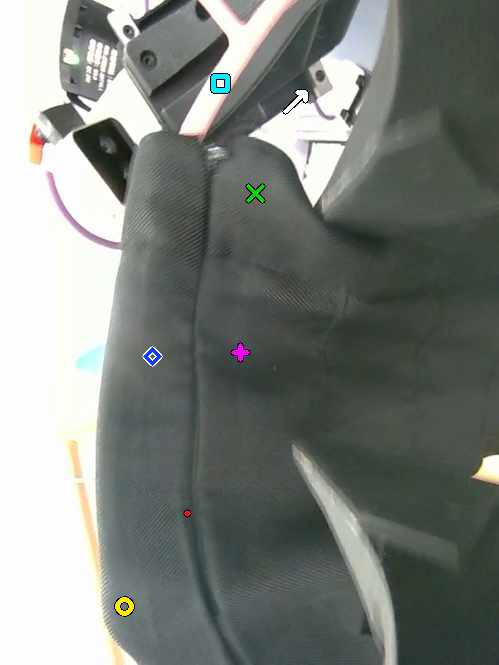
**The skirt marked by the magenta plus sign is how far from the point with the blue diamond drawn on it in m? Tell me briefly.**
Around 0.028 m.

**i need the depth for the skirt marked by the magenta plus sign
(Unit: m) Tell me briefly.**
0.133 m, roughly.

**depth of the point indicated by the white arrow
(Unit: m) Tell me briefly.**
0.230 m, roughly.

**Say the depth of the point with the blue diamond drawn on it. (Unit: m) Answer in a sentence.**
I'd estimate 0.126 m.

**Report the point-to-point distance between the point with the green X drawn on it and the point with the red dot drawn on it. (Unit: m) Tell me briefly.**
Somewhere around 0.103 m.

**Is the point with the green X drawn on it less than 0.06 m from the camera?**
No

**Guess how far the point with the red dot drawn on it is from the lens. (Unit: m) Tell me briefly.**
Somewhere near 0.133 m.

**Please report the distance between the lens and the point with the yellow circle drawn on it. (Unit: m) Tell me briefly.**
Around 0.134 m.

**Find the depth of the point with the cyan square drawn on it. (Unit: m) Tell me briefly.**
Maybe 0.135 m.

